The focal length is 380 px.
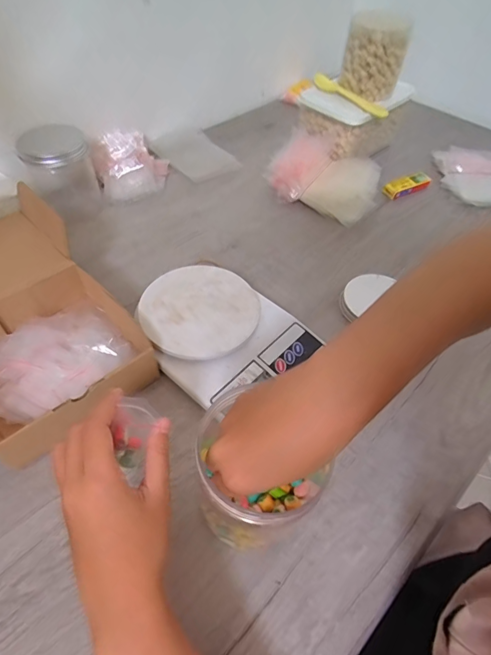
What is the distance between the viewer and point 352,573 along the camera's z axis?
0.308 metres

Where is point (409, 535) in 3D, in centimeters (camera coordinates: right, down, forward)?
(14.2, 18.0, 33.2)

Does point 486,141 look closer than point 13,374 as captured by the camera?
No

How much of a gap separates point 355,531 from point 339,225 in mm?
423

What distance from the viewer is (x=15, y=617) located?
27.6 centimetres

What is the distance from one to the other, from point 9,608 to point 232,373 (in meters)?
0.262

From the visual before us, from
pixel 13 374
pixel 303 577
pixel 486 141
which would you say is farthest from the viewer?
pixel 486 141

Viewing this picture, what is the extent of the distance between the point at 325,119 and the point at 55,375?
0.574 meters

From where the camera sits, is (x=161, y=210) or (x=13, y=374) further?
(x=161, y=210)

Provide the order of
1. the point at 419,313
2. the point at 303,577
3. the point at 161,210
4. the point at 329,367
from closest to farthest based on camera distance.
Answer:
the point at 329,367, the point at 419,313, the point at 303,577, the point at 161,210

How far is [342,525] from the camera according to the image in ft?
1.091

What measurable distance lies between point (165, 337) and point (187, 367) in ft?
0.133

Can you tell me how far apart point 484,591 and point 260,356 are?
0.844 feet

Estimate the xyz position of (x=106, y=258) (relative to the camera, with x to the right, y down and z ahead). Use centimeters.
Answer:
(-19.5, -9.6, 52.9)

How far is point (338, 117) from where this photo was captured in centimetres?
63.4

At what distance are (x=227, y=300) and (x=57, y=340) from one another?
195 millimetres

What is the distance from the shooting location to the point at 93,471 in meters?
0.223

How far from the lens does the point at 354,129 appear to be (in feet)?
2.095

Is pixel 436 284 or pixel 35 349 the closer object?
pixel 436 284

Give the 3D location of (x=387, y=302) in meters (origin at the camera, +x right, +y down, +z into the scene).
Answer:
(0.088, -0.016, 0.242)

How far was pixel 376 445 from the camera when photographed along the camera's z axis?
379 mm

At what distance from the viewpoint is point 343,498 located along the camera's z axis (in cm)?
34.7

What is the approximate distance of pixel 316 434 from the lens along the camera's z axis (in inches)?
8.44
